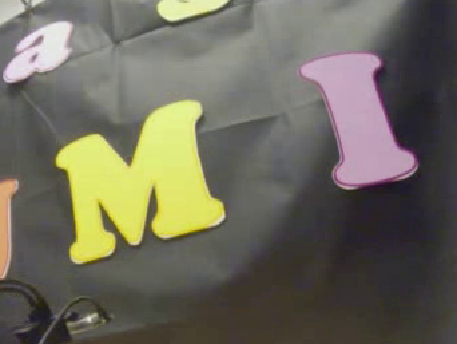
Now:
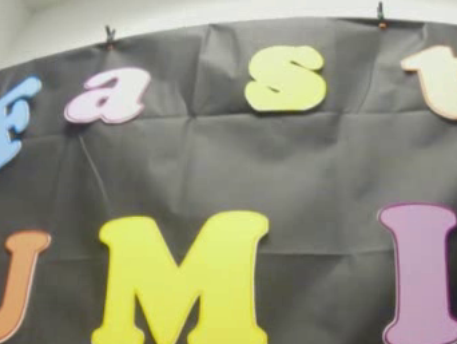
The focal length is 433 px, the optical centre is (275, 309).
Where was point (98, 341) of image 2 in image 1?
[76, 255]
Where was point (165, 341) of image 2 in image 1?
[133, 236]
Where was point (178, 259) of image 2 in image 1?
[128, 160]
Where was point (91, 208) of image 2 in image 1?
[45, 145]
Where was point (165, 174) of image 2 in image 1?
[101, 96]
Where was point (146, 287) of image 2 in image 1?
[106, 193]
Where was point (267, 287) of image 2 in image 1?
[213, 160]
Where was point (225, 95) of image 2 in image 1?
[141, 18]
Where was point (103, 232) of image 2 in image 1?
[59, 159]
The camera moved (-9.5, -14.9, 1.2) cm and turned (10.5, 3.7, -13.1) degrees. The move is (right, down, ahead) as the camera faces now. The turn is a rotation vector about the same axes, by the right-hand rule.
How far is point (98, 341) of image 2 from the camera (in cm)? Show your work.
Same point in image 1: (76, 255)
Lens distortion: too large to triangulate
Depth ≈ 81.6 cm
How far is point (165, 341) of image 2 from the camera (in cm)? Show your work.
Same point in image 1: (133, 236)
Lens distortion: too large to triangulate
Depth ≈ 80.2 cm
